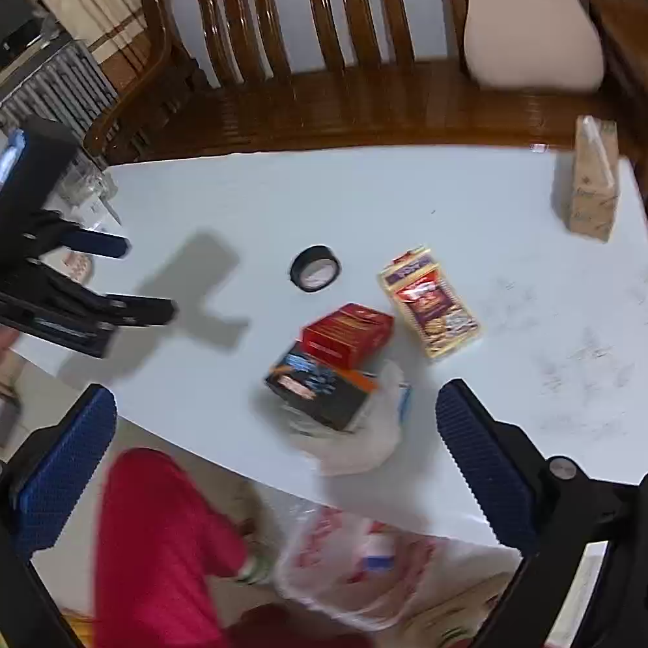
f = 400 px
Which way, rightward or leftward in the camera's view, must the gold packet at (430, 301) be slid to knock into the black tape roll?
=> leftward
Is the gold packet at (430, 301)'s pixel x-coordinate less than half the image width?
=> no
